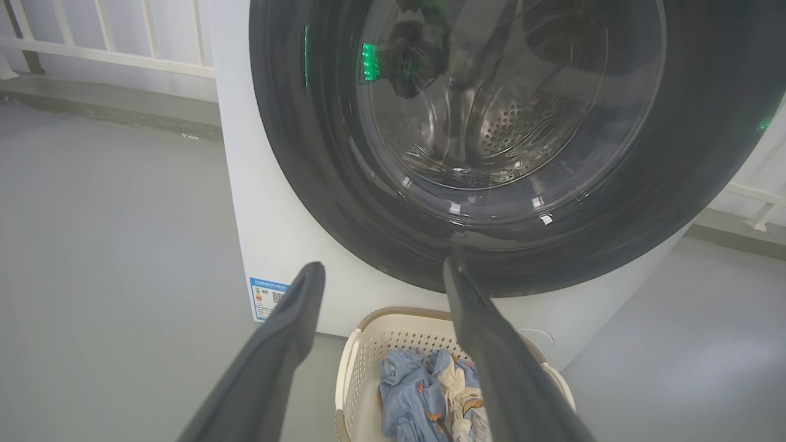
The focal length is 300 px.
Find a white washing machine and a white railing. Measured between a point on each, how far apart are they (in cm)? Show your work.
White washing machine: pixel (517, 134), depth ≈ 35.4 cm
White railing: pixel (124, 60), depth ≈ 101.6 cm
Difference across the image ≈ 117.3 cm
Depth difference = 101.6 - 35.4 = 66.2 cm
Straight-line distance = √(difference across the image² + depth difference²) = √(117.3² + 66.2²) = 134.7 cm
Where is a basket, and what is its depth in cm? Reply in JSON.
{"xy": [408, 329], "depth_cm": 47.7}
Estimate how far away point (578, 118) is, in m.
0.326
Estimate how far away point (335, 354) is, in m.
0.529
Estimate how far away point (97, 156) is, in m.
0.916
